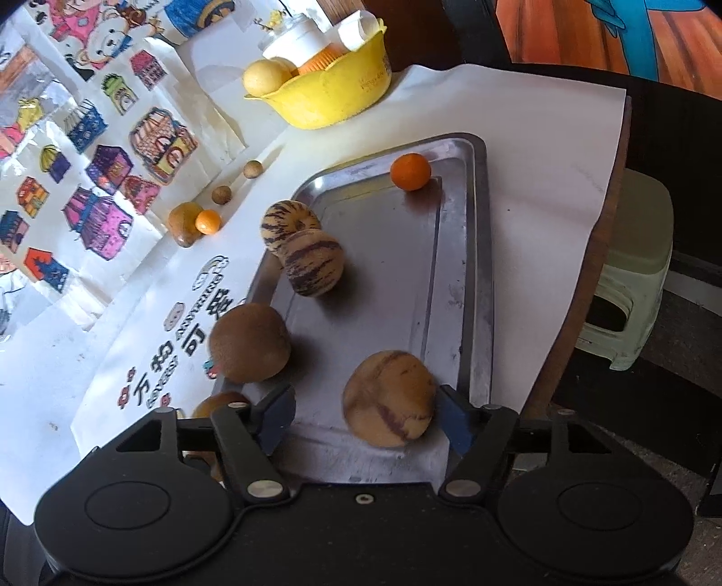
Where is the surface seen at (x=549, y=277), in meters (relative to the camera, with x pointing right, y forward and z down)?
(0.115, 0.187, -0.020)

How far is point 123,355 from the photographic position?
14.86 inches

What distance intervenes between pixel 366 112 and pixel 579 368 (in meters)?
0.84

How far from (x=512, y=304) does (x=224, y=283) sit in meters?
0.28

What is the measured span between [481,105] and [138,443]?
1.326 feet

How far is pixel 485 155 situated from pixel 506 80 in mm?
198

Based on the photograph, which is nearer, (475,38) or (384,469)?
(384,469)

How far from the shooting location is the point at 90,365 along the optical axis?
1.273 ft

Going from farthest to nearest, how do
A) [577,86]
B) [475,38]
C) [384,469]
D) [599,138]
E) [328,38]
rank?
[475,38], [328,38], [577,86], [599,138], [384,469]

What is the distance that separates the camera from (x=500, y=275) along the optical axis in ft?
0.67

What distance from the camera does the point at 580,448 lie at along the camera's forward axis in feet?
0.23

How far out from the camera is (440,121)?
322mm

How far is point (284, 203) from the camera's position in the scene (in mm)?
269

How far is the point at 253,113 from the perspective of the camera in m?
0.45

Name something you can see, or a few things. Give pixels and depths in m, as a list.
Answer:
- brown fruit [251,343]: 0.215 m
- tan striped fruit [388,397]: 0.153 m
- small orange [409,171]: 0.258 m
- tray [481,271]: 0.194 m
- plastic stool [632,280]: 0.503 m

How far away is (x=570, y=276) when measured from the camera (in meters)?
0.18

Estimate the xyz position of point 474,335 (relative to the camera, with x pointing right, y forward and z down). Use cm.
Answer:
(6.1, 17.8, 1.4)

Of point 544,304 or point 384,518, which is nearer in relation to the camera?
point 384,518
